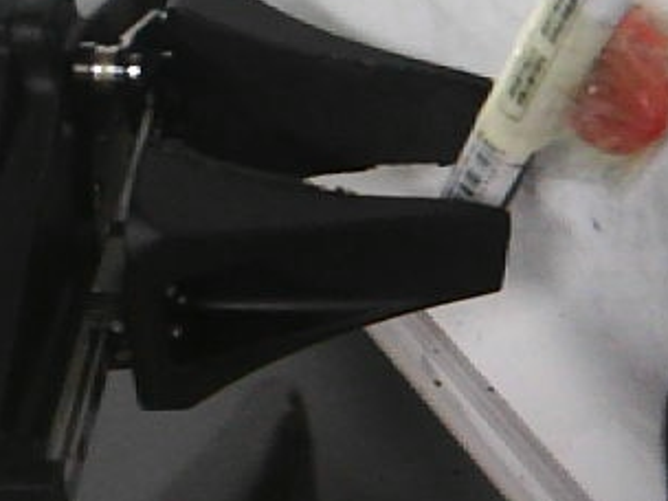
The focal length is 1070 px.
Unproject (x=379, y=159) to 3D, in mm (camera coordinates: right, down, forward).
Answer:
(10, -20, 234)

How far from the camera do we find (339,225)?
0.646 ft

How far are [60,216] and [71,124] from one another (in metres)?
0.018

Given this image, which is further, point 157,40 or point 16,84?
point 157,40

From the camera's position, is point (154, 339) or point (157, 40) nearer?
point (154, 339)

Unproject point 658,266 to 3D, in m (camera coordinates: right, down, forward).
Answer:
(0.069, 0.004, 0.225)

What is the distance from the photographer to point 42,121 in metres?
0.191

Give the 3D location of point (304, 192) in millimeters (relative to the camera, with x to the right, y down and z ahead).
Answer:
(-5, -11, 201)

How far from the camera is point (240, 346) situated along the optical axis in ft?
0.676

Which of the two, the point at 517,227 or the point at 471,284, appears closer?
the point at 471,284

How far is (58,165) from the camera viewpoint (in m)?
0.190

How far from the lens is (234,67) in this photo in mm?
224

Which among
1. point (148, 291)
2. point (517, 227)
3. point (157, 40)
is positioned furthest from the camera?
point (517, 227)

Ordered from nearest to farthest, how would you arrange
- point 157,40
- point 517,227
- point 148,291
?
point 148,291 < point 157,40 < point 517,227

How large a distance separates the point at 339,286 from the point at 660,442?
0.107 metres

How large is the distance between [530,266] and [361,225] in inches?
2.88

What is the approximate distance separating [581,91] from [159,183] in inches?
3.21

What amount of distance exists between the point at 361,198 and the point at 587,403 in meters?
0.089

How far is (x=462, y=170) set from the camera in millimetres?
230

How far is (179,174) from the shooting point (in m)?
0.199

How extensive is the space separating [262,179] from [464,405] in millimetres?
112

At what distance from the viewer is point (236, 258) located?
0.642ft

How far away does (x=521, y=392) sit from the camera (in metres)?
0.273
